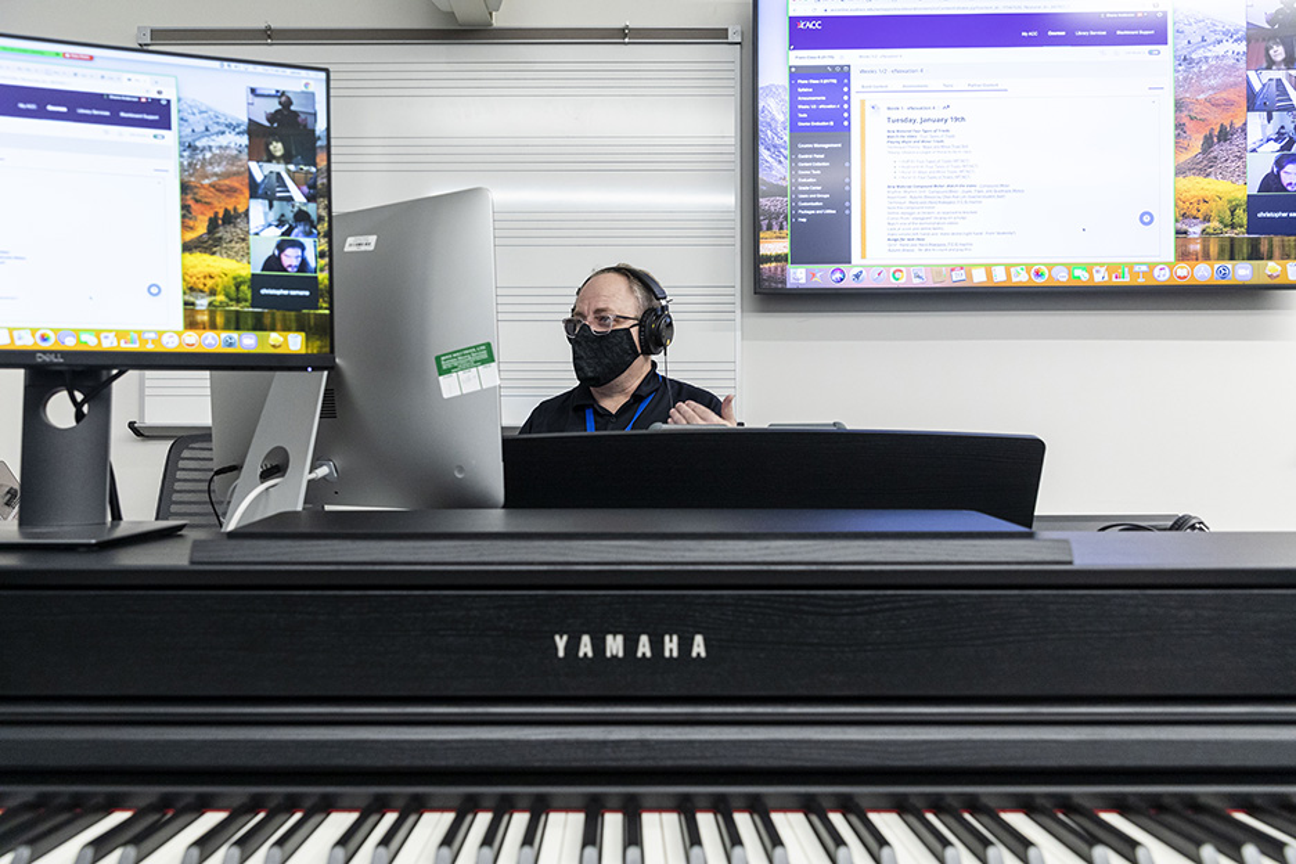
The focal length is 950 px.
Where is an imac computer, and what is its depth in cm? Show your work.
Position in the image: (389, 371)
Endpoints: (315, 504), (486, 191)
Size in pixels = sqrt((486 - 315)**2 + (504 - 191)**2) = 357 px
Real size ~ 45.5 cm
Depth = focal length * real size / size in pixels = 950 * 45.5 / 357 = 121.1 cm
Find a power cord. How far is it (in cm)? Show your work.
Position in the image: (272, 485)
Endpoints: (222, 525), (330, 463)
Size in pixels = sqrt((330 - 222)**2 + (525 - 463)**2) = 125 px
Real size ~ 15.9 cm
Depth = focal length * real size / size in pixels = 950 * 15.9 / 125 = 120.8 cm
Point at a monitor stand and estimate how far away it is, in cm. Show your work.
Position in the image: (277, 446)
Endpoints: (252, 521), (299, 371)
Size in pixels = sqrt((299 - 252)**2 + (521 - 371)**2) = 157 px
Real size ~ 20.1 cm
Depth = focal length * real size / size in pixels = 950 * 20.1 / 157 = 121.6 cm
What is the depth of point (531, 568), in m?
0.772
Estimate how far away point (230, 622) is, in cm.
77.3
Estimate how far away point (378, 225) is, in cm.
124.4
